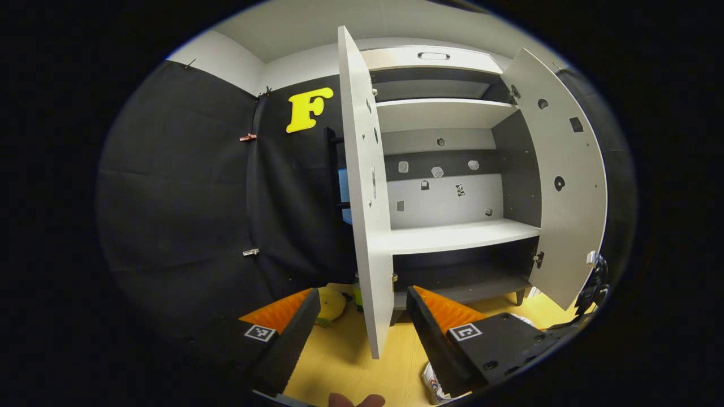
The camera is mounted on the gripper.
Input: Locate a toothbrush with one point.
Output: I can't spot any toothbrush.
Input: Looking at this photo, what's the depth of pixel (417,241) (meters)? No need to be exact.
Output: 0.49 m
